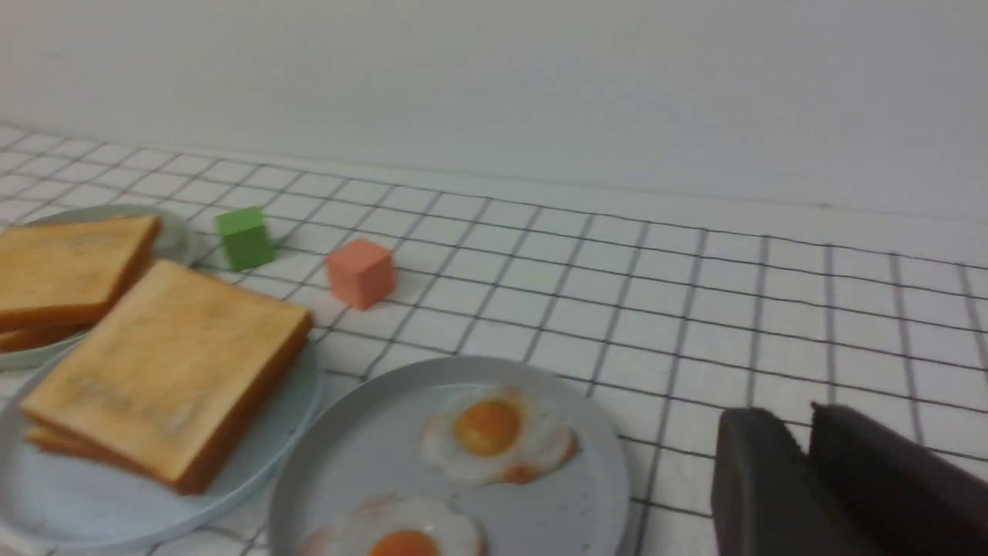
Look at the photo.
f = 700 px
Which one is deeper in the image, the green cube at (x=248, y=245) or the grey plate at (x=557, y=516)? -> the green cube
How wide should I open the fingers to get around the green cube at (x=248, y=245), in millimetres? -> 34 mm
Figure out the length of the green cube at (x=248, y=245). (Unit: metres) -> 0.047 m
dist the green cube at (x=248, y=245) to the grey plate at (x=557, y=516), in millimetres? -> 334 mm
